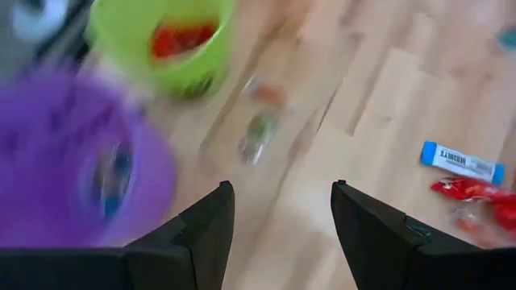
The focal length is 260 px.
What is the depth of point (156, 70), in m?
0.252
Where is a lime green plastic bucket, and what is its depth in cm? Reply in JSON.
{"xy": [124, 19], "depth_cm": 31.0}
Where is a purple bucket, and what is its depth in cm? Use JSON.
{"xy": [67, 121], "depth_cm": 29.5}
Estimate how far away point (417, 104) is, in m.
0.353
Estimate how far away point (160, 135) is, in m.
0.357
